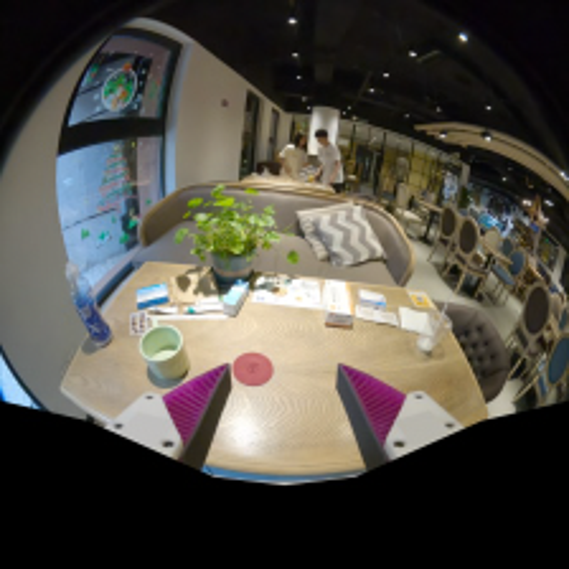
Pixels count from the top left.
**Question:** Camera distance of the wooden table near <293, 407> in centimetres? Number only.
**Answer:** 39.7

**Question:** Does the point at <166, 298> appear closer to the camera than the small red coaster near <252, 369> in this picture?
**Answer:** No.

**Question:** Of the two, the point at <288, 415> and the potted green plant near <229, 232>, which is closest to the camera?
**Answer:** point at <288, 415>

**Question:** How far does the point at <379, 163> lie from the point of view of this shot in centimetres? Number only.
**Answer:** 516.6

**Question:** How far from the wooden table near <293, 407> is the potted green plant near <229, 232> in centimetres? Number only.
**Answer:** 47.0

**Question:** Say the depth of the point at <356, 229>. In centimetres, please. Number only.
**Answer:** 141.2

**Question:** What's the as-the-crow-flies distance from the small red coaster near <252, 369> to the point at <450, 199> in centimetres? Number only.
**Answer:** 693.6

